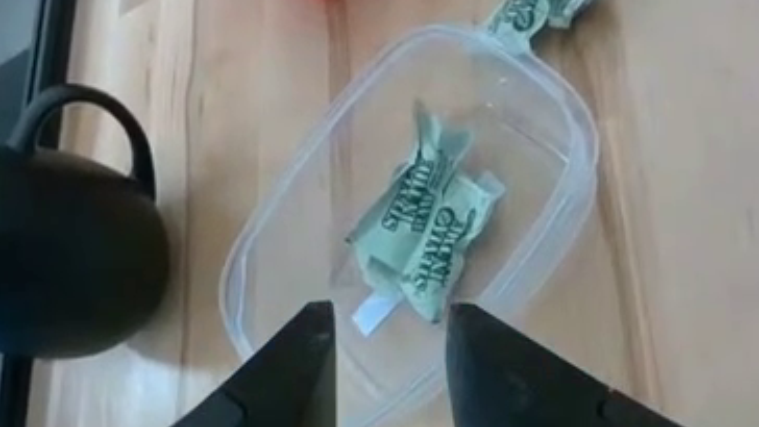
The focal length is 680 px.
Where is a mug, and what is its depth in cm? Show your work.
Pixel: (34, 246)
Opposite edges: (32, 101), (32, 357)
Span in the image = 357 - 101 = 256 px
Physical span ≈ 11.7 cm
Distance = focal length × physical span / span in the image = 680 × 11.7 / 256 = 31.1 cm
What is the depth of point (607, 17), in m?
0.248
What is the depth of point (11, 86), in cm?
224.3
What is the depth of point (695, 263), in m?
0.212
